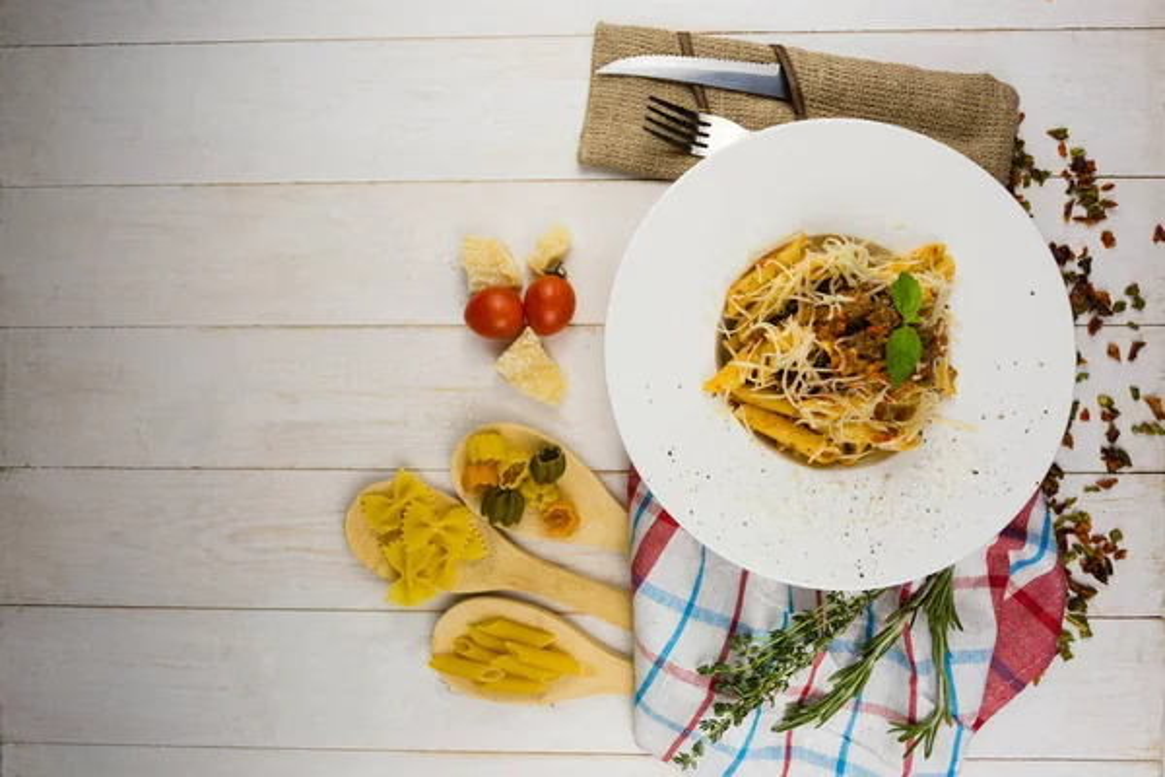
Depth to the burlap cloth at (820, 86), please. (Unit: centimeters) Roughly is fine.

95 centimeters.

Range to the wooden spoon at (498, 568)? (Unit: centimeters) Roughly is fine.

99 centimeters.

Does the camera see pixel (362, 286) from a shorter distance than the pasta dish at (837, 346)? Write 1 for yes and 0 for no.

0

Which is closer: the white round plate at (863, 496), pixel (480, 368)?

The white round plate at (863, 496).

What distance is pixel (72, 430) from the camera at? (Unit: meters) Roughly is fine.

1.02 meters.

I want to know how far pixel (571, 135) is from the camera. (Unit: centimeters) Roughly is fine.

98 centimeters.

